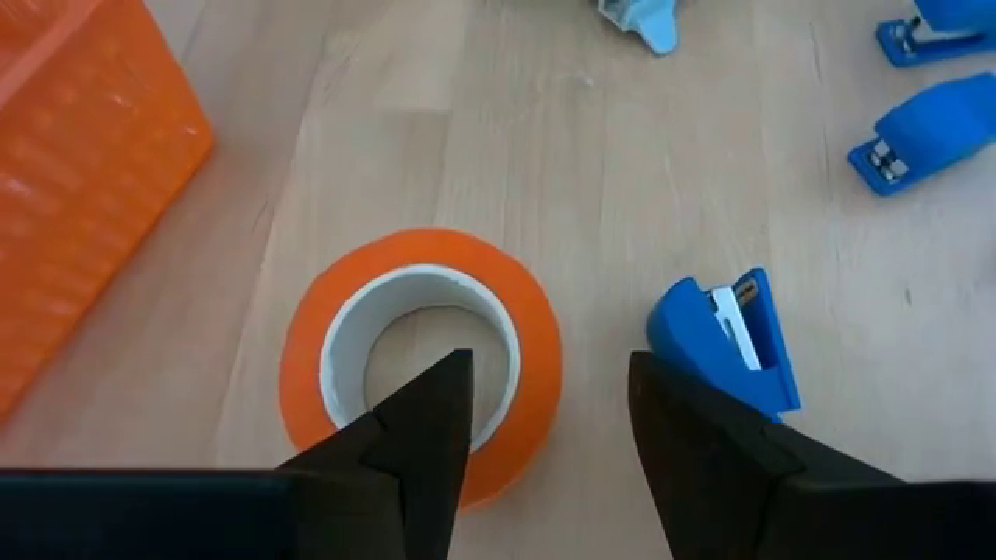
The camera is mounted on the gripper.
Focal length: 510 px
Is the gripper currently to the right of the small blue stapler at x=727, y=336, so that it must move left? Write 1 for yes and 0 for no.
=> 0
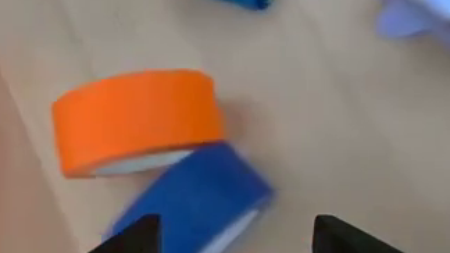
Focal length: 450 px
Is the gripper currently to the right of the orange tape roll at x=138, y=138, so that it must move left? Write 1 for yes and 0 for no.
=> 1
